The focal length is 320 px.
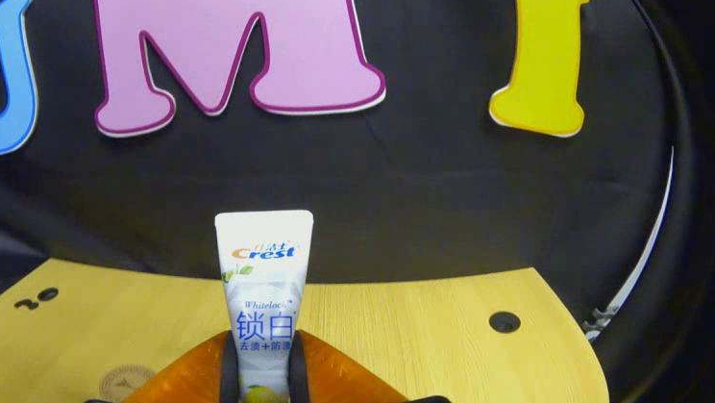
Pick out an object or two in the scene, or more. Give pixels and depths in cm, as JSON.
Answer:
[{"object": "toothpaste", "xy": [263, 292], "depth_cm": 11.5}]

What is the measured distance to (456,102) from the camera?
1.134ft

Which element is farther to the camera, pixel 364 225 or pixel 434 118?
pixel 364 225

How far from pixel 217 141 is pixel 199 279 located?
1.011 feet

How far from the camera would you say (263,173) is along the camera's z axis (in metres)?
0.365

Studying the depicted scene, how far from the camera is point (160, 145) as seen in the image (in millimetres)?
321

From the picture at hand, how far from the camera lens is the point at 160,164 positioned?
1.108ft

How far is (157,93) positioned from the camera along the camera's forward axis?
0.279 meters

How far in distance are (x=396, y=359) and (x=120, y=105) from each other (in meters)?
0.502

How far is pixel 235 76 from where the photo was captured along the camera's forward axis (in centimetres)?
29.0

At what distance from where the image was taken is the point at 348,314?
428mm

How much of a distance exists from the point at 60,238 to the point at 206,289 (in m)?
0.357

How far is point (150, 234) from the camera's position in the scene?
410mm

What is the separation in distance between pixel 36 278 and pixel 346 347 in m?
0.689

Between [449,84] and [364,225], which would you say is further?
[364,225]

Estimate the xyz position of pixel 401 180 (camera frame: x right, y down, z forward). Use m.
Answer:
(0.057, -0.030, 0.393)

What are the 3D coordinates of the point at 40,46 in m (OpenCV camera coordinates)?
(-0.411, -0.258, 0.197)

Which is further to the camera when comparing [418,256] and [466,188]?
[418,256]
